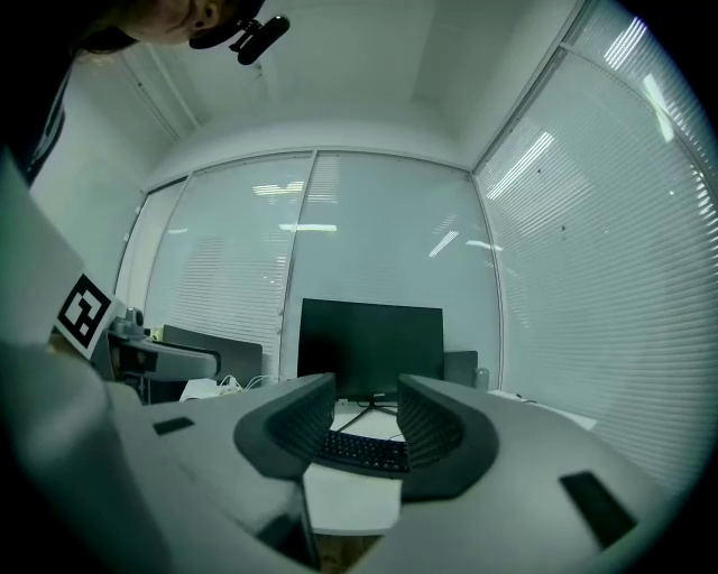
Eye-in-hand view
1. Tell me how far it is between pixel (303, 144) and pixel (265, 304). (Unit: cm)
roughly 127.5 cm
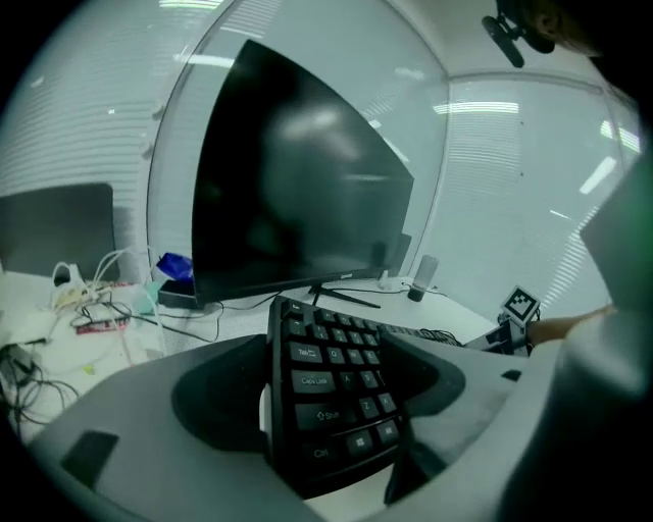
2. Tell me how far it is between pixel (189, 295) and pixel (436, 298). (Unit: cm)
roughly 96.3 cm
